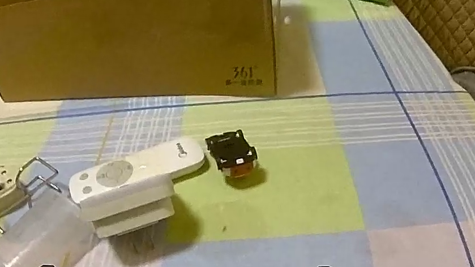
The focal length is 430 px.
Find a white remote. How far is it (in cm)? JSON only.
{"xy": [179, 158], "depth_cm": 34.8}
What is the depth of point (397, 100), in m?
0.381
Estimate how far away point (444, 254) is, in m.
0.251
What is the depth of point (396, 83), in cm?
40.2
